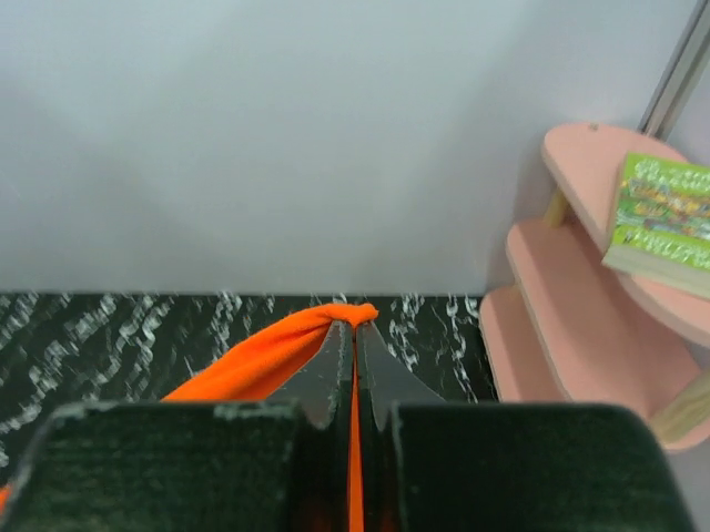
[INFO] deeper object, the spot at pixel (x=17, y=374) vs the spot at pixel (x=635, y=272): the spot at pixel (x=17, y=374)
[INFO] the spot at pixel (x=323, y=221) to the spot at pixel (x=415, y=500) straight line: 28.1in
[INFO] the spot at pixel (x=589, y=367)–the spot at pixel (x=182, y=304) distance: 27.7in
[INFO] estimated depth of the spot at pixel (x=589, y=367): 20.0in
